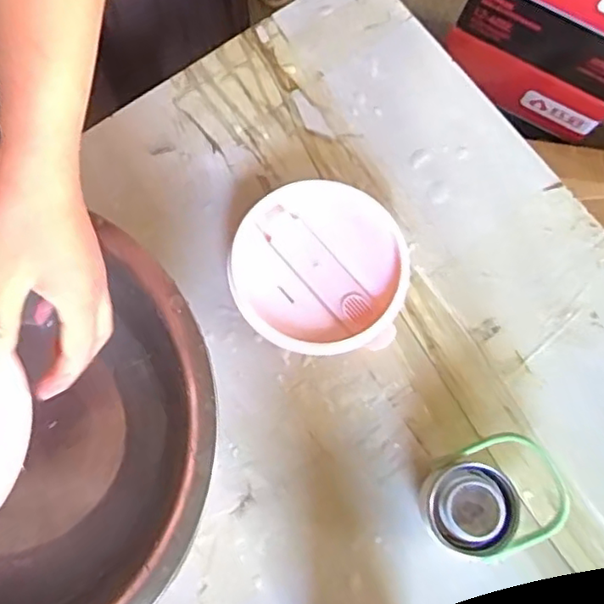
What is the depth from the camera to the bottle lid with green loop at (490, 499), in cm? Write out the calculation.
Edge pixels: (427, 527), (559, 470)
Physical span parallel to the image plane ≈ 10.6 cm
Span in the image = √((559 − 427)² + (527 − 470)²) = 144 px
Focal length ≈ 640 px
Depth = focal length × physical span ÷ span in the image = 640 × 10.6 ÷ 144 = 47.1 cm
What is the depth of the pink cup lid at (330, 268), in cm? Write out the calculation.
Edge pixels: (227, 267), (410, 267)
Physical span parallel to the image plane ≈ 15.1 cm
Span in the image = 410 − 227 = 183 px
Depth = focal length × physical span ÷ span in the image = 640 × 15.1 ÷ 183 = 52.8 cm
